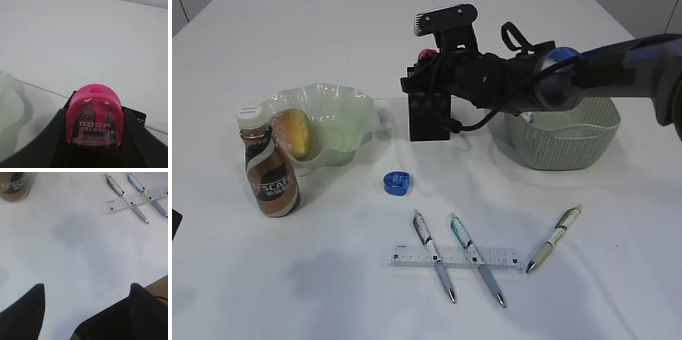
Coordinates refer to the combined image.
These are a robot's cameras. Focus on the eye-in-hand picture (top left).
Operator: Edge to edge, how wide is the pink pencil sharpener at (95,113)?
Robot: The pink pencil sharpener at (95,113) is approximately 0.035 m in width.
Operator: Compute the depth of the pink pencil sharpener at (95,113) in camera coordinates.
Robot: Relative to the camera, the pink pencil sharpener at (95,113) sits at a depth of 0.102 m.
